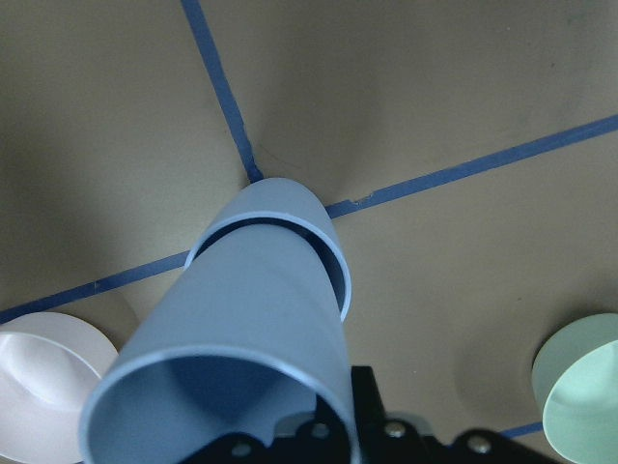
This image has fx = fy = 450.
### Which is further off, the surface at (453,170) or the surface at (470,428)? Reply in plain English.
Checking the surface at (453,170) against the surface at (470,428), the farther from the camera turns out to be the surface at (470,428).

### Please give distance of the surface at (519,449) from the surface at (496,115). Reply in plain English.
Straight-line distance, the surface at (519,449) to the surface at (496,115): 8.9 in.

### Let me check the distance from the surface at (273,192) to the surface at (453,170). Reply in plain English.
A straight line from the surface at (273,192) to the surface at (453,170) would be 5.0 in long.

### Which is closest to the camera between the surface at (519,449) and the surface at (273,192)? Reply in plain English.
In the depth comparison of the surface at (519,449) and the surface at (273,192), the closer one is the surface at (519,449).

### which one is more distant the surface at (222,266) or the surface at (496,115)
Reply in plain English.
Between the surface at (222,266) and the surface at (496,115), the greater distance from the camera belongs to the surface at (496,115).

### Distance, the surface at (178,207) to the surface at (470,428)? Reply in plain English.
The Euclidean distance from the surface at (178,207) to the surface at (470,428) measures 11.9 in.

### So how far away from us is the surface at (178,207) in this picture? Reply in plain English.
The distance between the lens and the surface at (178,207) is 11.9 in.

